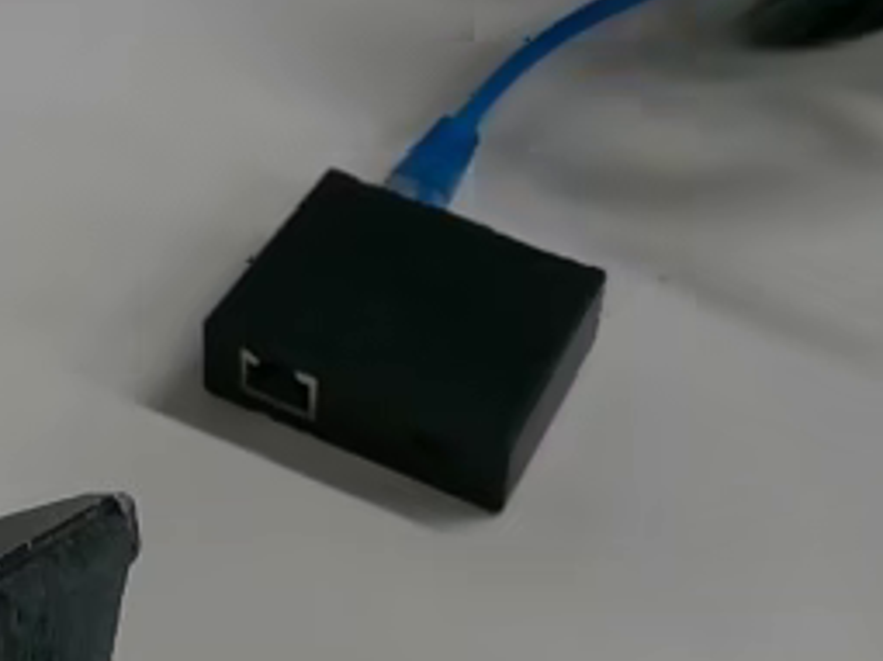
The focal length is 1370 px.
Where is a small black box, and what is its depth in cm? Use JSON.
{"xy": [393, 327], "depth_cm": 21.6}
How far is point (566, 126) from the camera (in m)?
0.270
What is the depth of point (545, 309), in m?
0.220
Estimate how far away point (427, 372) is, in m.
0.211
